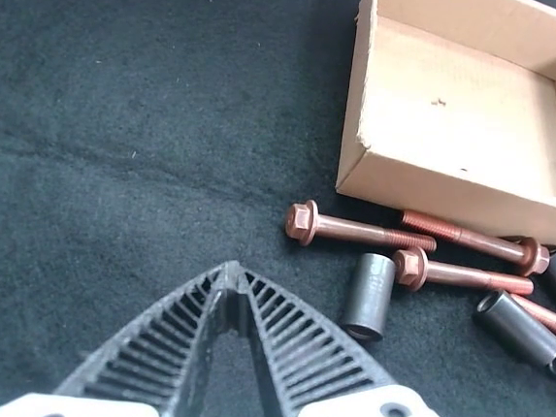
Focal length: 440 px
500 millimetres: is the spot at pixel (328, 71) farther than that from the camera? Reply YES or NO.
NO
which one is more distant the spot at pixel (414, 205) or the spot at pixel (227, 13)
the spot at pixel (227, 13)
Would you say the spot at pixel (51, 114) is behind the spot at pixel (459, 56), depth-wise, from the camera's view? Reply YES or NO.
NO
